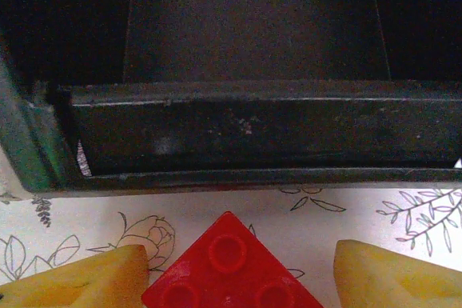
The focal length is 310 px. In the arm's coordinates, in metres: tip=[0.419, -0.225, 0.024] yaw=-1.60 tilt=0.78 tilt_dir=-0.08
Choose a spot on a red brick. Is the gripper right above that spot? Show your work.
Red brick: pixel (231, 268)
Where the gripper would land: (241, 258)
Error right in the picture ≈ -0.004 m
Error up in the picture ≈ -0.002 m
Picture right, in the arm's axes = (cos(yaw), sin(yaw)) = (cos(-1.60), sin(-1.60)) = (-0.029, -1.000)
Picture up, in the arm's axes = (-sin(yaw), cos(yaw)) = (1.000, -0.029)
Move = error right × picture right + error up × picture up = -0.004 × (-0.029, -1.000) + (-0.002) × (1.000, -0.029) = (-0.002, 0.004) m
Target = tip + move = (0.419, -0.225) + (-0.002, 0.004) = (0.417, -0.221) m
Distance to move = √((-0.002)² + 0.004²) = 0.004 m
Lined up (within 0.02 m)? 0.004 < 0.02, so yes
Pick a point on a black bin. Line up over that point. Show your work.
Black bin: pixel (256, 123)
Where the gripper would land: (241, 258)
Error right in the picture ≈ 0.001 m
Error up in the picture ≈ 0.027 m
Picture right, in the arm's axes = (cos(yaw), sin(yaw)) = (cos(-1.60), sin(-1.60)) = (-0.029, -1.000)
Picture up, in the arm's axes = (-sin(yaw), cos(yaw)) = (1.000, -0.029)
Move = error right × picture right + error up × picture up = 0.001 × (-0.029, -1.000) + 0.027 × (1.000, -0.029) = (0.027, -0.002) m
Target = tip + move = (0.419, -0.225) + (0.027, -0.002) = (0.446, -0.227) m
Distance to move = √(0.027² + (-0.002)²) = 0.027 m
Lined up before moving (within 0.02 m)? 0.027 ≥ 0.02, so no
